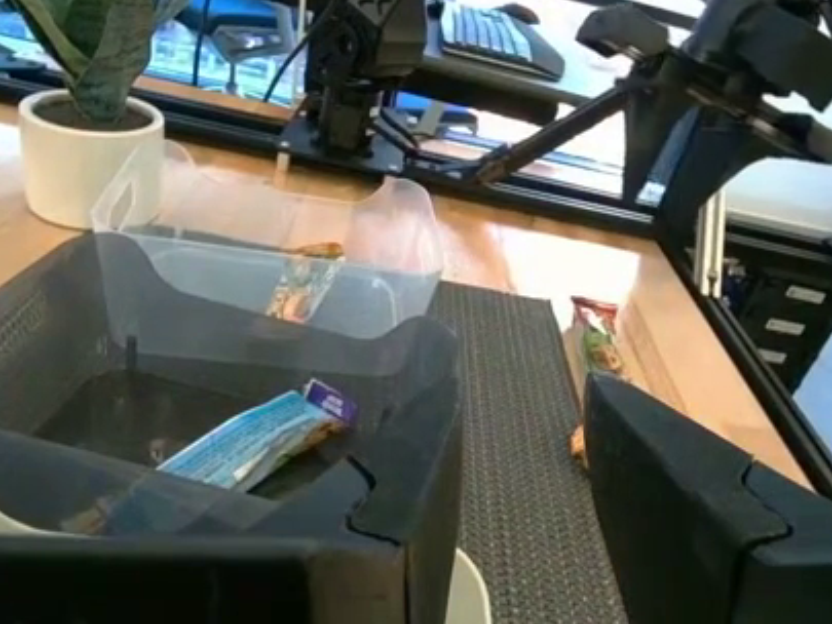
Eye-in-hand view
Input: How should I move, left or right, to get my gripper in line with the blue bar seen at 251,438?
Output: left
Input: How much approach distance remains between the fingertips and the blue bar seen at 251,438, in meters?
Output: 0.173 m
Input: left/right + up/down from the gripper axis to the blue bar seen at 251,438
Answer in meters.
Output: left: 0.100 m; down: 0.119 m
